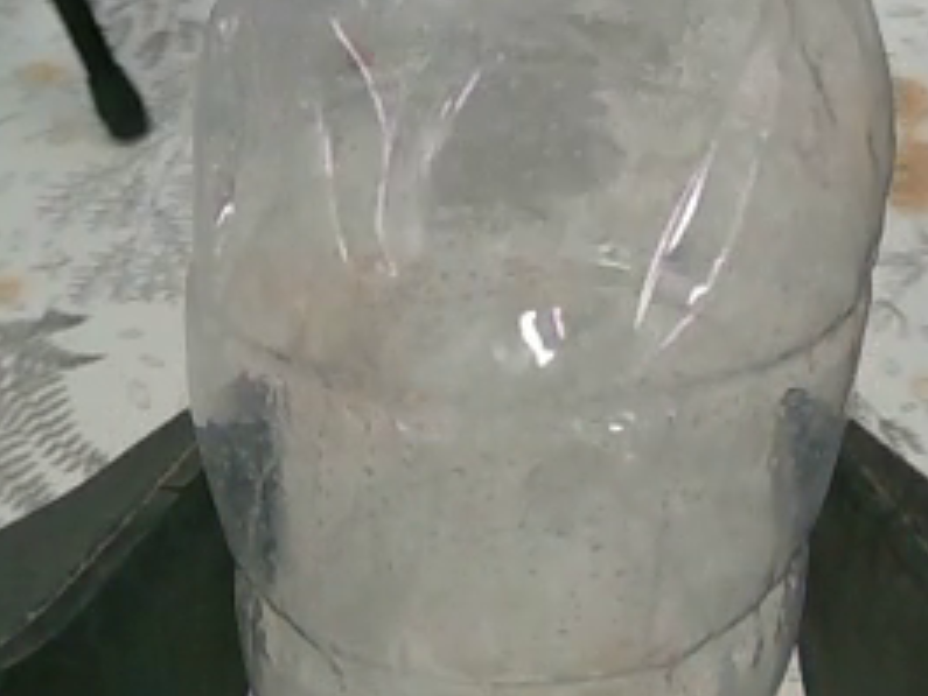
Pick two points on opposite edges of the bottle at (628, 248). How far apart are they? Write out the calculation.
Physical span ≈ 5.5 cm
Edge pixels: (194, 248), (877, 248)
Span in pixels = 877 − 194 = 683 px
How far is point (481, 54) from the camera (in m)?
0.094
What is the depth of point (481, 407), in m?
0.098
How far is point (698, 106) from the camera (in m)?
0.097
